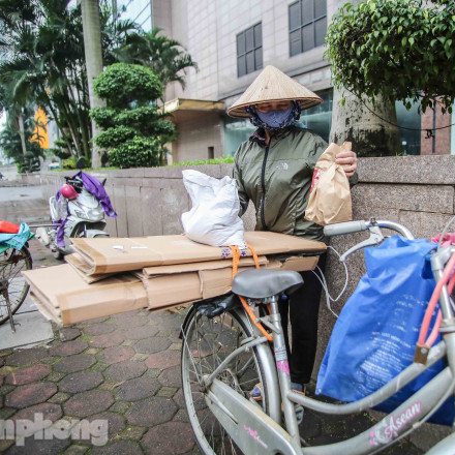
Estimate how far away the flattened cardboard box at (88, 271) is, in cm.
188.0
